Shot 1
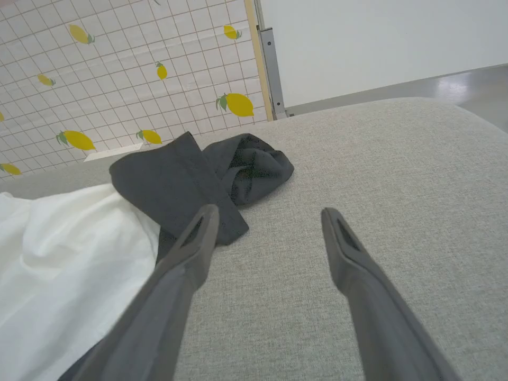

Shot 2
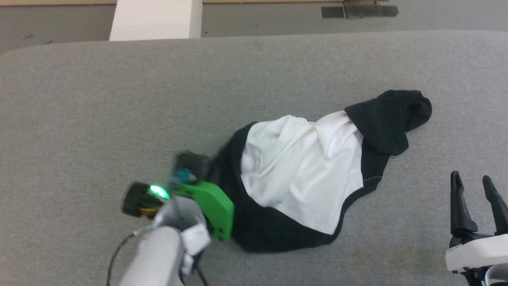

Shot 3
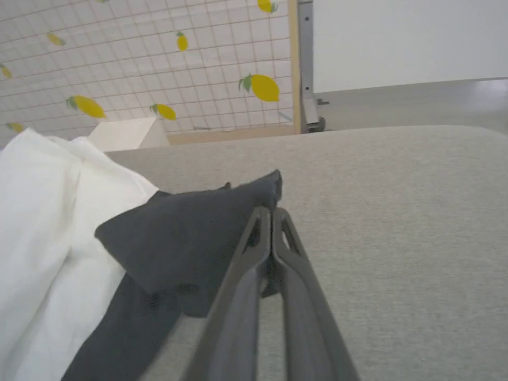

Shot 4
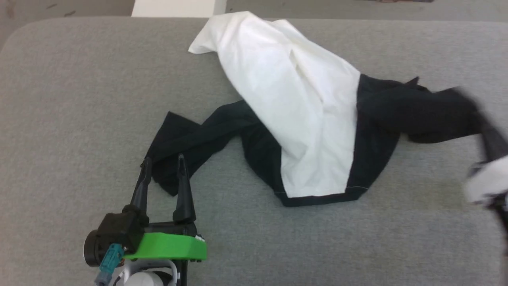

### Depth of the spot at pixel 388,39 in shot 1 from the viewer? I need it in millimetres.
908 millimeters

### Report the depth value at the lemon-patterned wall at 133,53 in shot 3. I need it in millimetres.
722 millimeters

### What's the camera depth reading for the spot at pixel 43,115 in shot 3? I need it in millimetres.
898 millimeters

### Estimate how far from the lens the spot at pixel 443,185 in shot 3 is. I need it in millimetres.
253 millimeters

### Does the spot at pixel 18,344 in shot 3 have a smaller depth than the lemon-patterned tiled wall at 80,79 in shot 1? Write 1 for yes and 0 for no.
1

